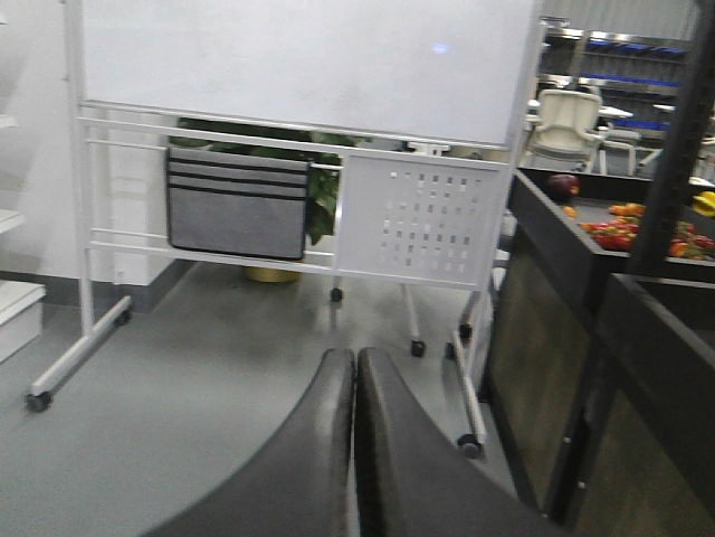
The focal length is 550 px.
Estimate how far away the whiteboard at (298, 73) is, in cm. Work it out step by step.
Actual size ~ 118.1 cm
Edge pixels: (83, 73), (531, 73)
Size in the image = 531 - 83 = 448 px
Distance from the camera = focal length * actual size / size in the image = 550 * 118.1 / 448 = 145.0 cm
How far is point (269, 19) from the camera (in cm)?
141.6
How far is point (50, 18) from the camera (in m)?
1.792
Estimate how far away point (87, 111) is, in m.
1.564
